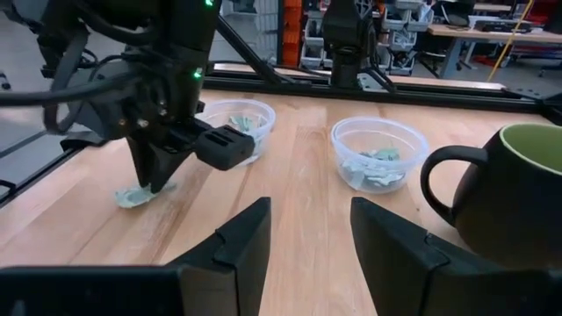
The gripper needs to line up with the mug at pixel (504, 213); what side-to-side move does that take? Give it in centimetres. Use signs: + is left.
-15.0
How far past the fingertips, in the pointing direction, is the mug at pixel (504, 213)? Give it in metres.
0.081
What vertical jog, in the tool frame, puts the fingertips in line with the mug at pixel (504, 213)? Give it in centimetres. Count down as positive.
5.2
